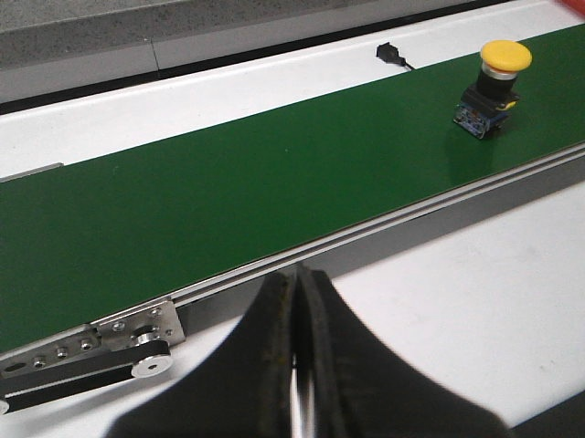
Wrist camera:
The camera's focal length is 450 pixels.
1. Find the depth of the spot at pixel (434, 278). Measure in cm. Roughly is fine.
38 cm
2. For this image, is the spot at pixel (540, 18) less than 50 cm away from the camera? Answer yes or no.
no
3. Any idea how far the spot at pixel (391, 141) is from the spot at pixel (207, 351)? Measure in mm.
229 mm
